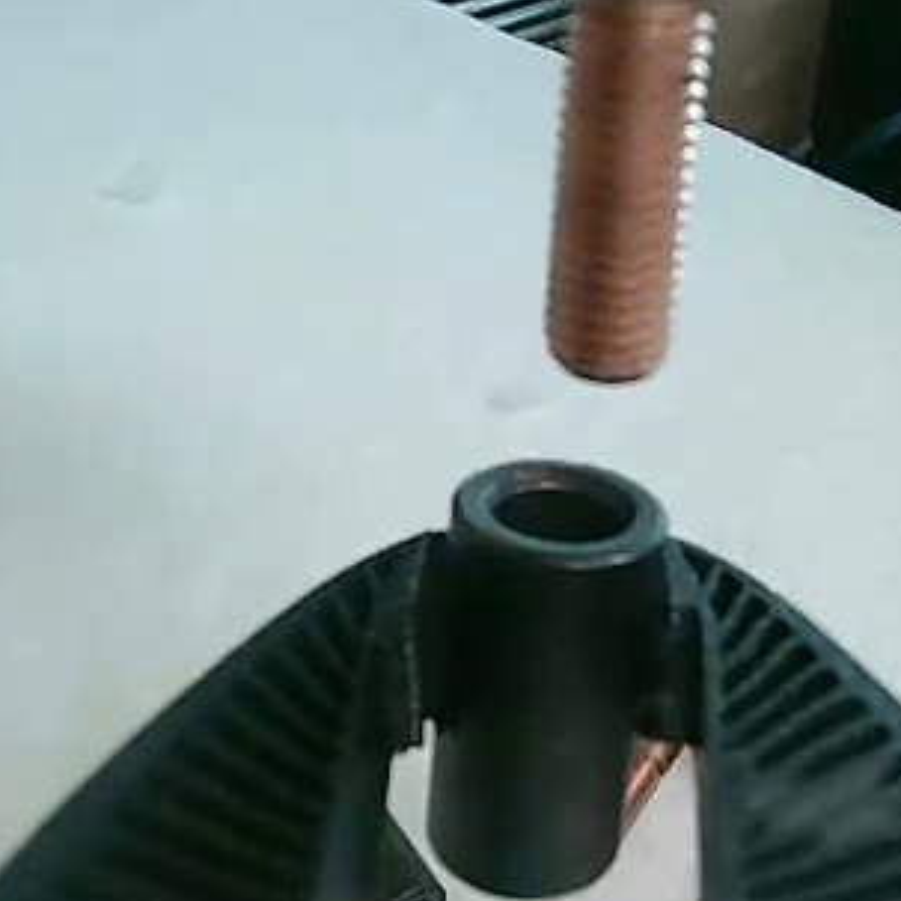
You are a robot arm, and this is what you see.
The black sleeve has a width of 2 centimeters.
The image puts the black sleeve at a depth of 12 centimeters.
The length of the black sleeve is about 4 centimeters.
